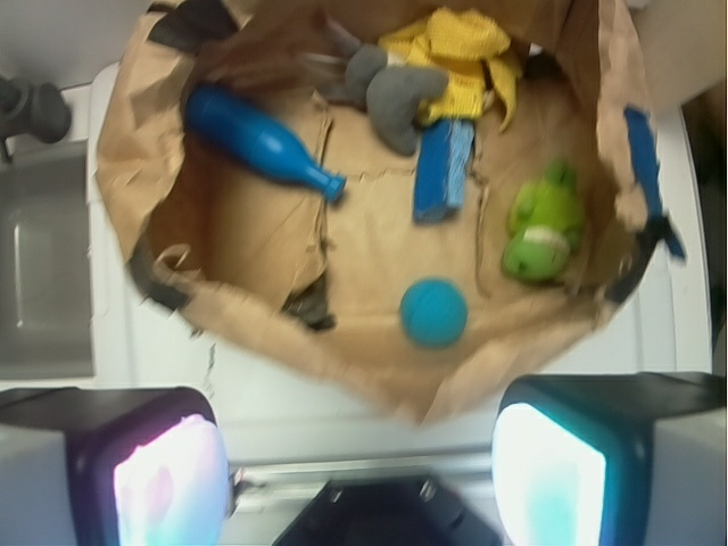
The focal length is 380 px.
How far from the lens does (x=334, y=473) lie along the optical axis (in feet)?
0.816

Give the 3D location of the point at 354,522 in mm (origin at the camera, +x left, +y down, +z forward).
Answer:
(-5, 155, 232)

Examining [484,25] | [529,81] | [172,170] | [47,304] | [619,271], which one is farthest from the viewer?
[47,304]

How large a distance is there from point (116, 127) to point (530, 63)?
0.830ft

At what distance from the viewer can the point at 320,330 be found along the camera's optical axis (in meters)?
0.245

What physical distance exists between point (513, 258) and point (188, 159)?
223 millimetres

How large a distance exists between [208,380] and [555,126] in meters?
0.291

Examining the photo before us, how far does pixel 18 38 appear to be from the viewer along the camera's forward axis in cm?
22.4

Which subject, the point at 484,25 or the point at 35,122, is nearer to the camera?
the point at 484,25

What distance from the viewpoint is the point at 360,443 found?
0.816 feet

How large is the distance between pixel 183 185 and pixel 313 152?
9.1 cm

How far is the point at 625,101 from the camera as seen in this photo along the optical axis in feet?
0.485

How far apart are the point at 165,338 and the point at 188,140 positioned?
0.448 ft

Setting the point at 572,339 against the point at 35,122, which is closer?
the point at 572,339

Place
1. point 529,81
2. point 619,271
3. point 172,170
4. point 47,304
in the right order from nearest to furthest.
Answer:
point 619,271
point 172,170
point 529,81
point 47,304

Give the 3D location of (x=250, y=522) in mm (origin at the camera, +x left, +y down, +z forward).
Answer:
(68, 174, 258)

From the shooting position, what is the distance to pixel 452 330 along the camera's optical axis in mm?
212

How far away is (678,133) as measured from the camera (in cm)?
25.1

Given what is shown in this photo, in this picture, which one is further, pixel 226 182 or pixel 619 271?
pixel 226 182

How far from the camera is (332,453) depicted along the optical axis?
24.9cm

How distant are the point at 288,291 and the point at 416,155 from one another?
125mm

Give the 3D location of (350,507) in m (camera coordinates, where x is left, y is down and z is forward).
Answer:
(-0.003, 0.148, 0.236)

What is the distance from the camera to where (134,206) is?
0.140 m
